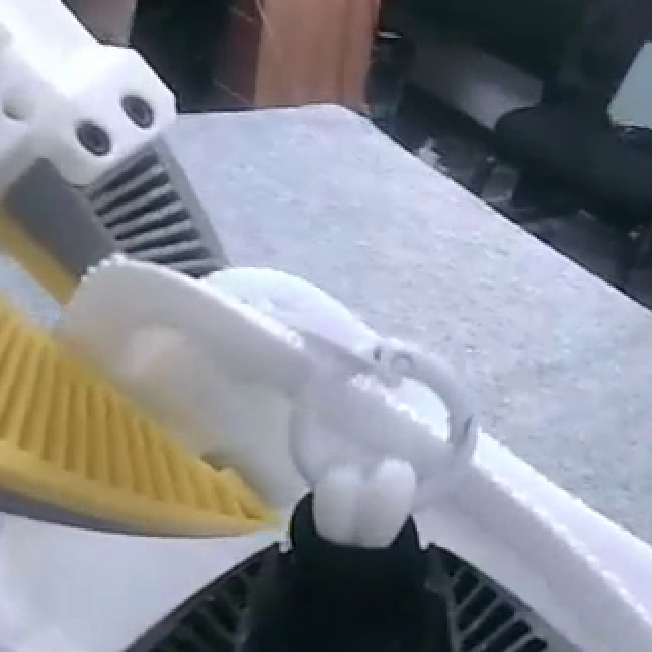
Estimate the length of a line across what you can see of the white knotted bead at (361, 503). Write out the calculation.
Actual span ≈ 1.4 cm
Edges: (312, 503), (414, 503)
Span in pixels = 414 - 312 = 102 px
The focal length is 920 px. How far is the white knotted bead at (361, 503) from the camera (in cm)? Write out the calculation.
Depth = focal length · actual span / span in pixels = 920 · 1.4 / 102 = 12.6 cm
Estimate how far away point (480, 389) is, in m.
0.539
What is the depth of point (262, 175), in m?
0.698
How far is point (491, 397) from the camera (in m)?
0.534
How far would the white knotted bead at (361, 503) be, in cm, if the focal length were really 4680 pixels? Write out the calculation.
Depth = focal length · actual span / span in pixels = 4680 · 1.4 / 102 = 64.2 cm
